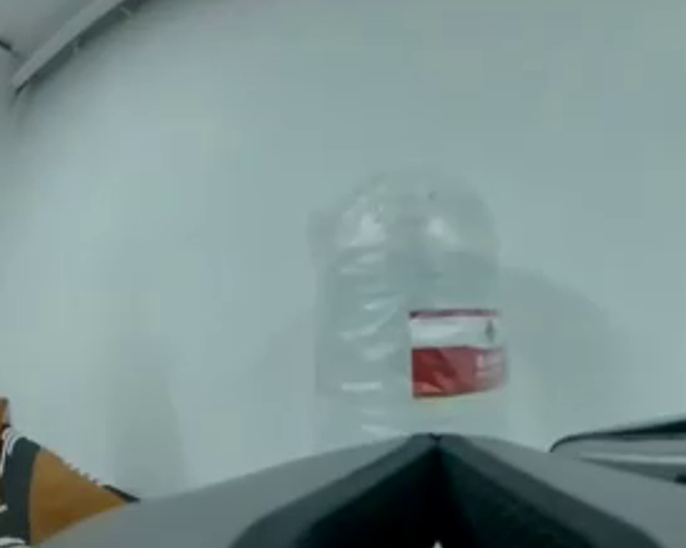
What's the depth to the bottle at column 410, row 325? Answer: 41.7 cm
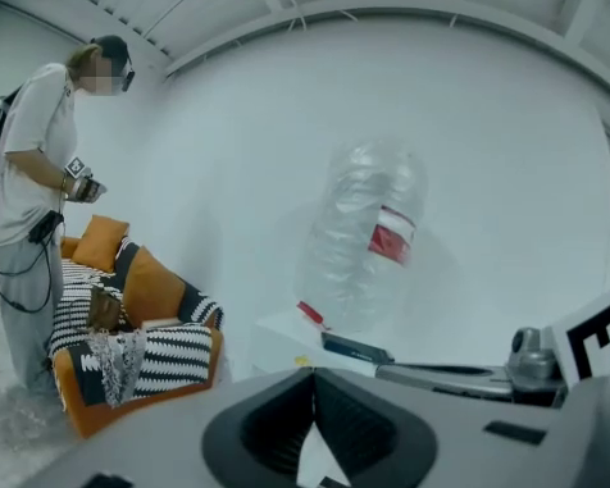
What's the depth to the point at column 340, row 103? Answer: 84.2 cm
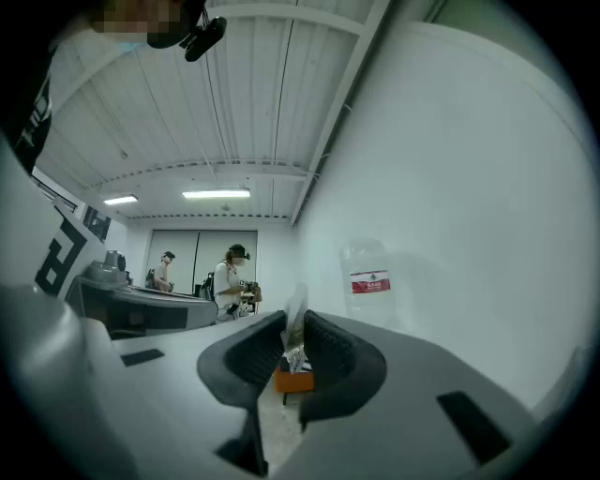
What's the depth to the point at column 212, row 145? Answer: 154.7 cm
